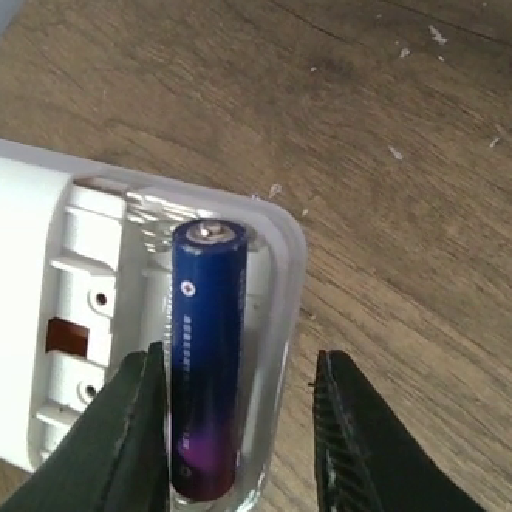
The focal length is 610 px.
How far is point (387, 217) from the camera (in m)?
0.31
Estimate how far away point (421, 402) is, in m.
0.27
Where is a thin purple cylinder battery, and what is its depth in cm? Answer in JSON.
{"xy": [208, 246], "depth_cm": 8.3}
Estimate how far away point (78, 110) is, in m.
0.47
